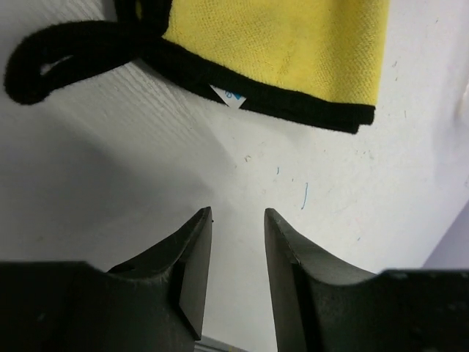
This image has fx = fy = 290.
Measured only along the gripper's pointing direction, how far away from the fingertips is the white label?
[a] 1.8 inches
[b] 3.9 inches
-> [a] 1.8 inches
